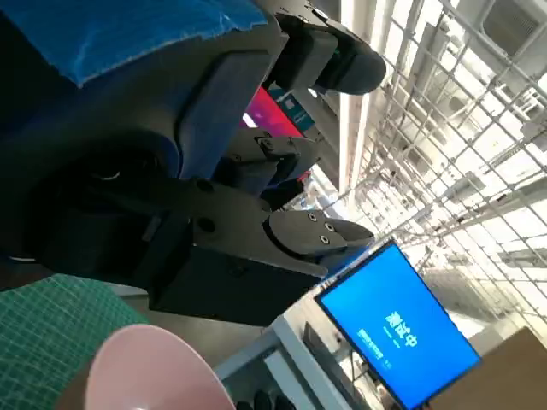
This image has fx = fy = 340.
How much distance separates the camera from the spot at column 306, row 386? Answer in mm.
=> Roughly 1055 mm.
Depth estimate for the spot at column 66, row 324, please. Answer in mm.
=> Roughly 352 mm.
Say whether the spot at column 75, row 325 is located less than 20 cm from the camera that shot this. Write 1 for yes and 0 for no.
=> 0
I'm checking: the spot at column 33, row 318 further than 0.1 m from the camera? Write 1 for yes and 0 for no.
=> 1
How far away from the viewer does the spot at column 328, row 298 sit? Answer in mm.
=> Roughly 1125 mm.
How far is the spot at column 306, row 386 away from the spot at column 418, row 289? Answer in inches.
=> Roughly 19.3 in.
